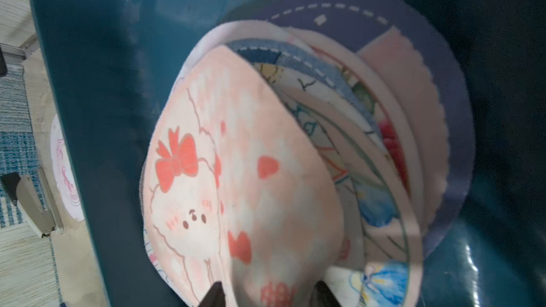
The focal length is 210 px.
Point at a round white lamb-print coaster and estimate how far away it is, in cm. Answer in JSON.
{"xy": [60, 162], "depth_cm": 40.6}
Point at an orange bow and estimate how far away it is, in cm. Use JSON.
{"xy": [177, 162], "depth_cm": 14.4}
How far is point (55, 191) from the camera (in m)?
0.456
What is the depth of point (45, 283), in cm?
58.3
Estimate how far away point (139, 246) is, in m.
0.185
